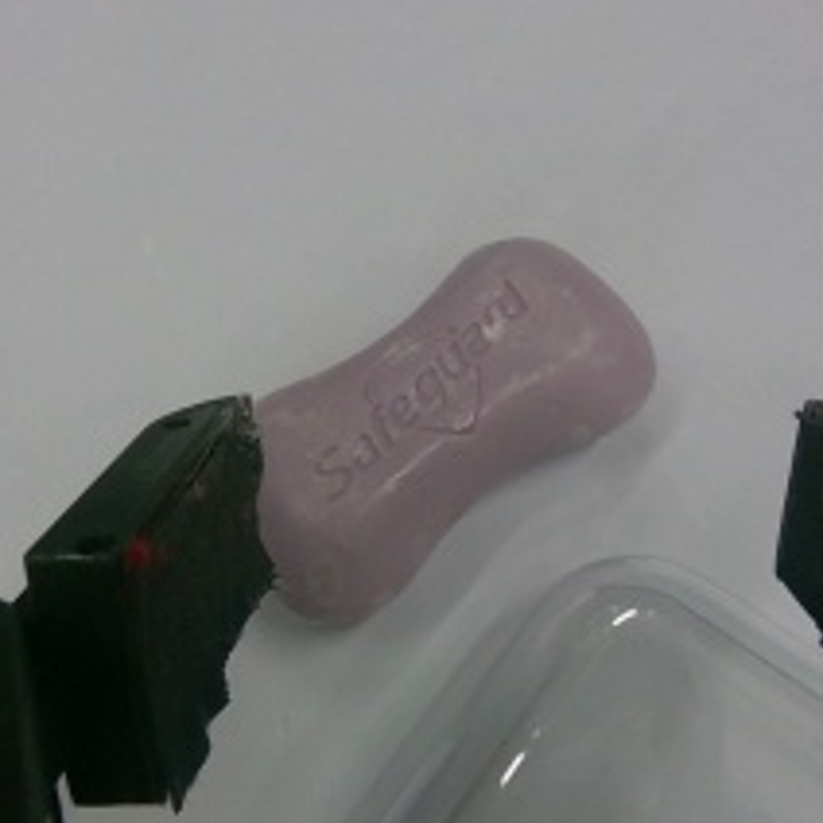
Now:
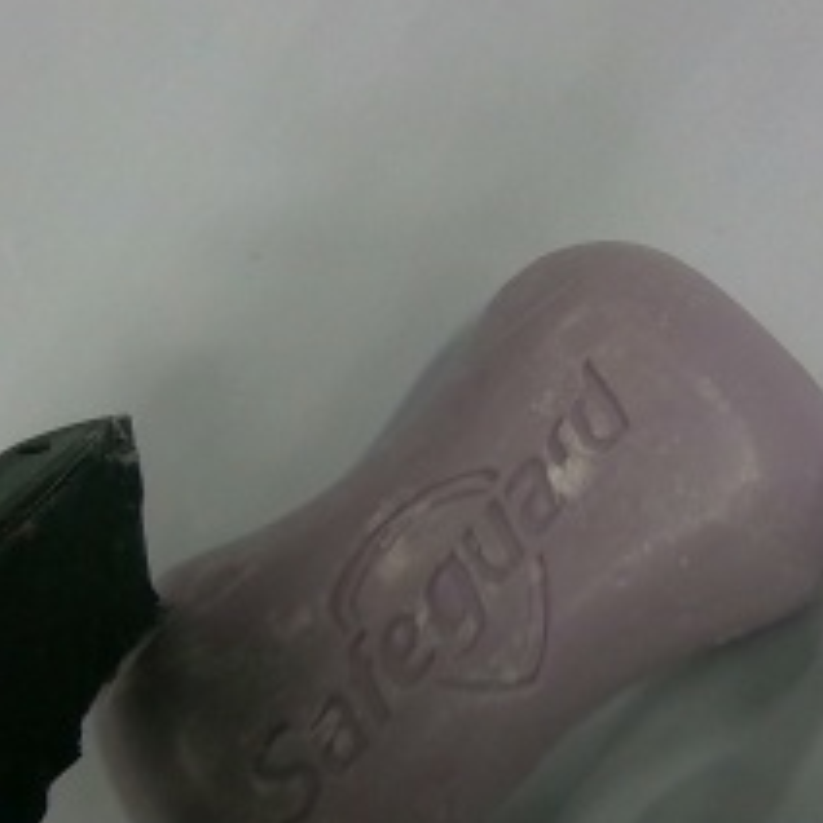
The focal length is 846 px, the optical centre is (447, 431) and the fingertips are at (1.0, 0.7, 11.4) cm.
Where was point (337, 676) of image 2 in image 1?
[364, 425]
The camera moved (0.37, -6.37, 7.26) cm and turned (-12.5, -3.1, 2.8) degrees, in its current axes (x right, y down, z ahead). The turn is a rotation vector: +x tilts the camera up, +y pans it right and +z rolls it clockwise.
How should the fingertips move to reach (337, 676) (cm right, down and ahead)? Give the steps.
Same point in image 1: (364, 425)
Lens distortion: small
Without the rotation = (364, 425) rotated by (12.5, 3.1, -2.8) degrees = (404, 241)
Disparity in y = 241 - 676 = -435 px
Pixels from centre = 241 - 431 = -190 px
Depth = (focal length · move down - pixels from centre · move ahead) / disparity = (846 · (-6.37) - (-190) · 7.26) / (-435) = (-5389.02 - (-1379.4)) / (-435) = -4009.62 / (-435) = 9.2 cm
Right of the camera = (x - centre x) · depth / focal length = (337 - 447) · 9.2 / 846 = -1.2 cm
Down from the camera = (y - centre y) · depth / focal length = (676 - 431) · 9.2 / 846 = 2.7 cm
Offset = (right, down, depth) - fingertips = (-1.2, 2.7, 9.2) - (1.0, 0.7, 11.4) = (-2.2, 2.0, -2.2) cm
Between the fingers? maybe
